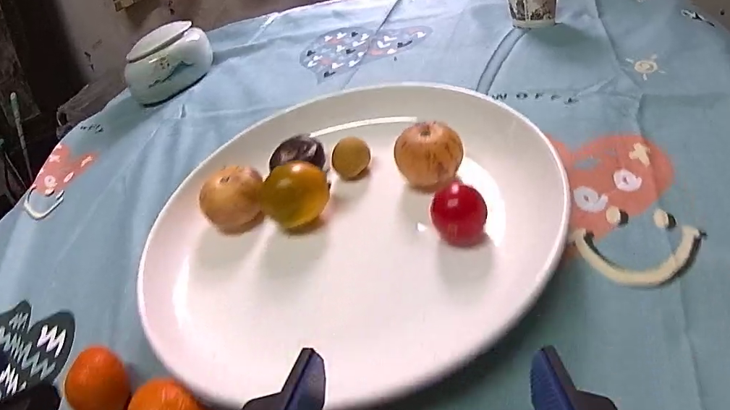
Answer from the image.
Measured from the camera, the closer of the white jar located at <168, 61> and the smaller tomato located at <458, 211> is the smaller tomato.
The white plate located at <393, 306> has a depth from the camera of 21.9 centimetres.
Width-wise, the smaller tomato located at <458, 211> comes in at 3.0 centimetres.
